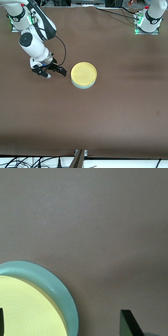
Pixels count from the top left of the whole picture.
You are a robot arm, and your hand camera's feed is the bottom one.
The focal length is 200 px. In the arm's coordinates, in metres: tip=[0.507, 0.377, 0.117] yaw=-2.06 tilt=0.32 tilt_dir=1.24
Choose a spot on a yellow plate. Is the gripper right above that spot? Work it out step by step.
Yellow plate: at (22, 322)
Where the gripper would land: (95, 271)
Gap right in the image ~ -0.110 m
Gap up in the image ~ -0.086 m
Image right, in the arm's axes = (cos(yaw), sin(yaw)) = (cos(-2.06), sin(-2.06)) = (-0.470, -0.883)
Image up, in the arm's axes = (-sin(yaw), cos(yaw)) = (0.883, -0.470)
Move = gap right * image right + gap up * image up = -0.110 * (-0.470, -0.883) + (-0.086) * (0.883, -0.470) = (-0.024, 0.138) m
Target = tip + move = (0.507, 0.377) + (-0.024, 0.138) = (0.483, 0.515) m
Length of the move = sqrt((-0.024)**2 + 0.138**2) = 0.140 m
Lined up (within 0.02 m)? 0.140 >= 0.02, so no
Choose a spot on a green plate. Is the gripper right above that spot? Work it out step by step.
Green plate: at (63, 295)
Where the gripper would land: (95, 271)
Gap right in the image ~ -0.042 m
Gap up in the image ~ -0.035 m
Image right, in the arm's axes = (cos(yaw), sin(yaw)) = (cos(-2.06), sin(-2.06)) = (-0.470, -0.883)
Image up, in the arm's axes = (-sin(yaw), cos(yaw)) = (0.883, -0.470)
Move = gap right * image right + gap up * image up = -0.042 * (-0.470, -0.883) + (-0.035) * (0.883, -0.470) = (-0.011, 0.054) m
Target = tip + move = (0.507, 0.377) + (-0.011, 0.054) = (0.496, 0.431) m
Length of the move = sqrt((-0.011)**2 + 0.054**2) = 0.055 m
Lined up (within 0.02 m)? 0.055 >= 0.02, so no
